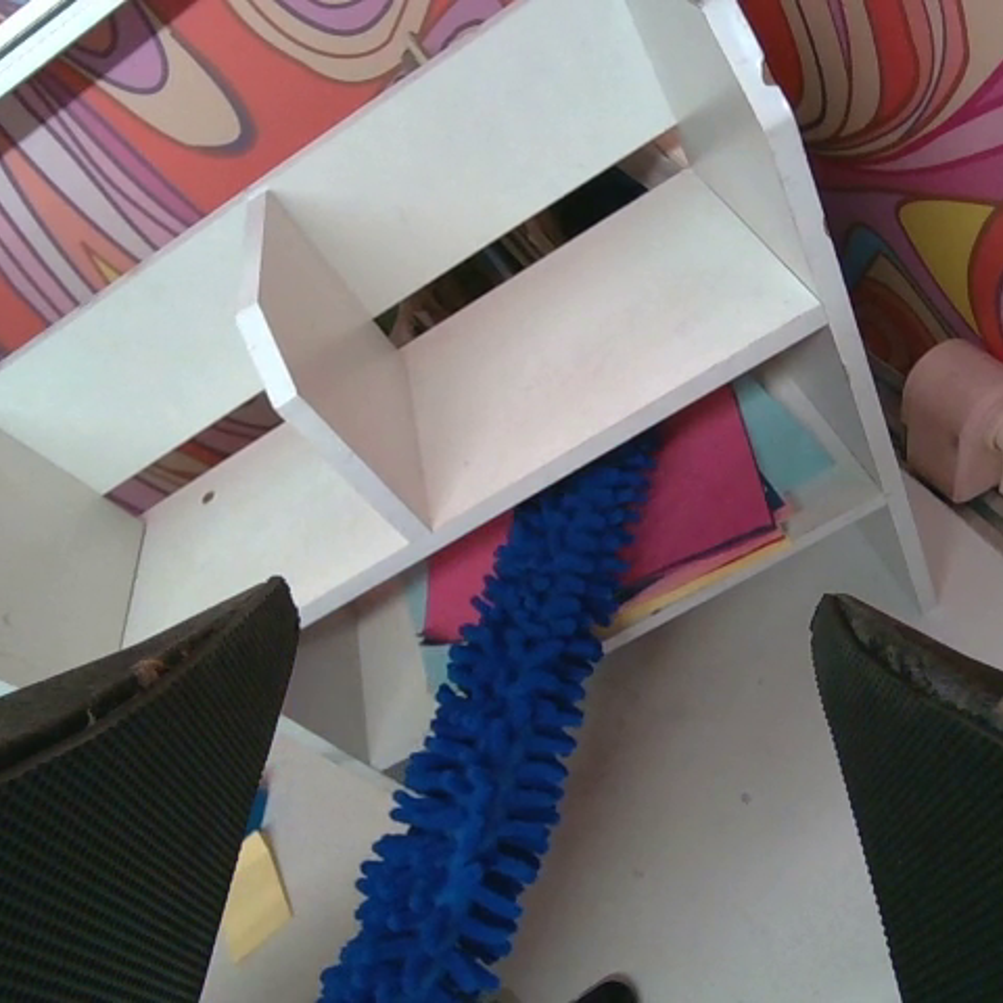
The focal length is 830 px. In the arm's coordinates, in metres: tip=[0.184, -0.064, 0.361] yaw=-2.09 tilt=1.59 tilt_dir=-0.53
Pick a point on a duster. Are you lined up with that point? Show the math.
Duster: pixel (512, 753)
Going straight down, the gripper lands at: (907, 986)
Error right in the image ≈ -0.121 m
Error up in the image ≈ 0.073 m
Image right, in the arm's axes = (cos(yaw), sin(yaw)) = (cos(-2.09), sin(-2.09)) = (-0.496, -0.868)
Image up, in the arm's axes = (-sin(yaw), cos(yaw)) = (0.868, -0.496)
Move = error right × image right + error up × image up = -0.121 × (-0.496, -0.868) + 0.073 × (0.868, -0.496) = (0.123, 0.069) m
Goal = tip + move = (0.184, -0.064) + (0.123, 0.069) = (0.307, 0.005) m
Distance to move = √(0.123² + 0.069²) = 0.141 m
Lined up (within 0.02 m)? 0.141 ≥ 0.02, so no
